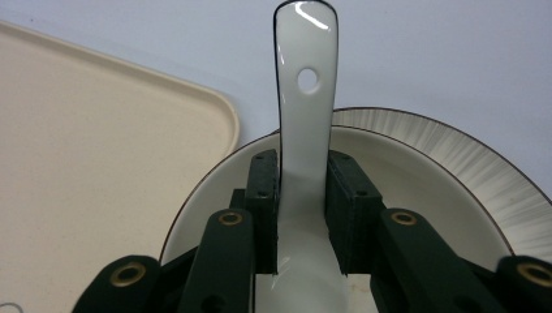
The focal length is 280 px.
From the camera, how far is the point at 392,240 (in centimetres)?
6.3

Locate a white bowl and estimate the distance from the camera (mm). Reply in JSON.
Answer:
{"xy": [215, 189], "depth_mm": 88}

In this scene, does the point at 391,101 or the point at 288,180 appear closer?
the point at 288,180

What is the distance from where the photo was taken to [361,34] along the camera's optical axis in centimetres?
22.5

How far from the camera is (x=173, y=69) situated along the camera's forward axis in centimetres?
21.7

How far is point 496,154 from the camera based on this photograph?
149 mm

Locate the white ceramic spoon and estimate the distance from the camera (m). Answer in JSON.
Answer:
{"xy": [306, 131], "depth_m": 0.087}

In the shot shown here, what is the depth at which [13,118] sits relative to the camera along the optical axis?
0.202 metres

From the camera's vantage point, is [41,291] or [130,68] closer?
[41,291]

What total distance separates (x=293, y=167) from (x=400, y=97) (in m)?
0.142

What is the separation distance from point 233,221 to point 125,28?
0.789ft

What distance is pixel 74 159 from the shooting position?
0.186 meters

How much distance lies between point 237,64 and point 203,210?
0.157m

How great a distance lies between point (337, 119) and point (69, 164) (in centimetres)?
17.4

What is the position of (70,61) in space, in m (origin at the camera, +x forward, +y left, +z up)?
(0.222, 0.162, 0.075)

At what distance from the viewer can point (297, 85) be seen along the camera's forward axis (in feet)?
0.275

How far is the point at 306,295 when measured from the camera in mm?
106

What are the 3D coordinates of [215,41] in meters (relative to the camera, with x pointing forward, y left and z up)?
(0.228, 0.049, 0.093)

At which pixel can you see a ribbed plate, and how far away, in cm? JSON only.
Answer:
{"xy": [481, 162], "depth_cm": 15.2}

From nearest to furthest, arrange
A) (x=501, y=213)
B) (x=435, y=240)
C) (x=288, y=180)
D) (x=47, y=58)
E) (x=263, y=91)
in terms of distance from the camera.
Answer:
(x=435, y=240) < (x=288, y=180) < (x=501, y=213) < (x=263, y=91) < (x=47, y=58)
